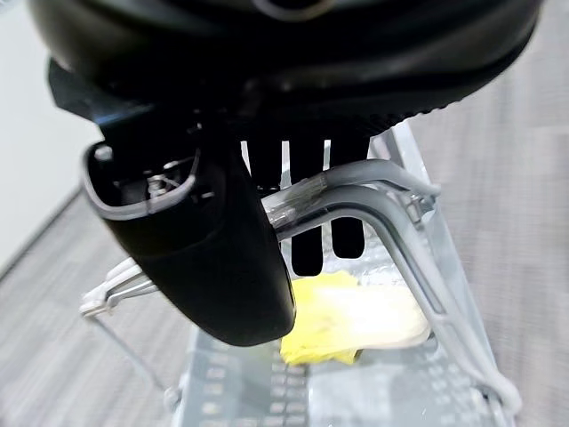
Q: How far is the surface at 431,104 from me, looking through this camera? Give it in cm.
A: 5.8 centimeters
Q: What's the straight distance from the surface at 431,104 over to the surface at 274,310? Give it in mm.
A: 69 millimeters
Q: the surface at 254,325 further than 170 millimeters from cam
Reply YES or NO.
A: NO
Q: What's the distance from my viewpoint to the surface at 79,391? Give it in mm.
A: 904 millimeters
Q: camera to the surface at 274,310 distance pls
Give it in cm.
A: 8.5 centimeters
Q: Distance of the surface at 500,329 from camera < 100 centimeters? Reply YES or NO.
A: YES
